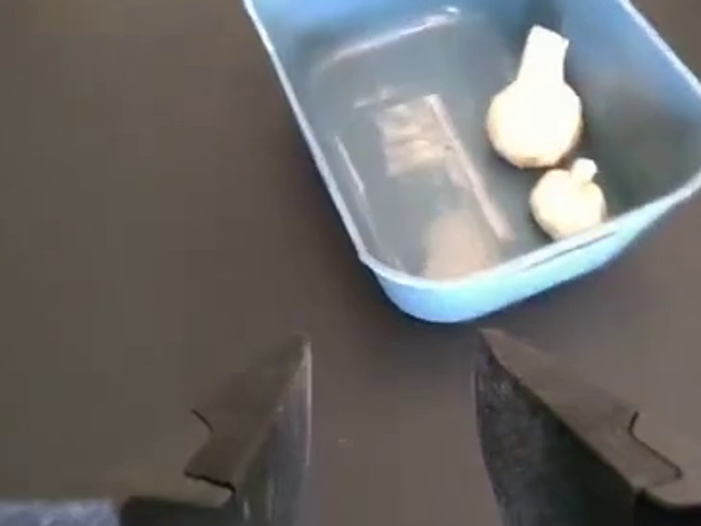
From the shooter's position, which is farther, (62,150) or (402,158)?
(62,150)

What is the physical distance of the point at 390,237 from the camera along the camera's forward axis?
0.313m

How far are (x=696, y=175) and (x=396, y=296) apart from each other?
0.401 ft

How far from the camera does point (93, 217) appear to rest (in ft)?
1.136

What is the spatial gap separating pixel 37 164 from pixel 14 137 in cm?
3.1

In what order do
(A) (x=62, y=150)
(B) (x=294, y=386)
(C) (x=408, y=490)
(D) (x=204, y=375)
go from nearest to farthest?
(B) (x=294, y=386) → (C) (x=408, y=490) → (D) (x=204, y=375) → (A) (x=62, y=150)

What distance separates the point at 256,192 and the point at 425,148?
9.4cm

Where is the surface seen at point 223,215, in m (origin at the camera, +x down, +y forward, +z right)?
(-0.025, 0.335, -0.068)

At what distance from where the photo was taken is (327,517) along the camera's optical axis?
262 millimetres

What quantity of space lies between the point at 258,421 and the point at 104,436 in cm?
24.9

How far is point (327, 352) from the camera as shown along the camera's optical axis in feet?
0.965

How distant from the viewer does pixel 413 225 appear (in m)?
0.314

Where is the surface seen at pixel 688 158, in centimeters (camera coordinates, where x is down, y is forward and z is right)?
(-4.2, 25.0, 13.4)

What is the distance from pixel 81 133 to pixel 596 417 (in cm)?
37.2

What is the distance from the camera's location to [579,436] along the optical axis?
0.227 ft

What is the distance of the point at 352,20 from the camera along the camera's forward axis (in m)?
0.355

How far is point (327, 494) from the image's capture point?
26.6 cm

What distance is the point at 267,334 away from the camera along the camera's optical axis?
302mm

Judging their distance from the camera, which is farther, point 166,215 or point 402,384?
point 166,215

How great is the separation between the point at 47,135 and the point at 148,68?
0.247 ft

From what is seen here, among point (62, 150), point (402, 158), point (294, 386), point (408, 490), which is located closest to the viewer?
point (294, 386)

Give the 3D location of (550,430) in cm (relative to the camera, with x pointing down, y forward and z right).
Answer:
(2.0, 7.5, 2.4)

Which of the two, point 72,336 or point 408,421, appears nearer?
point 408,421
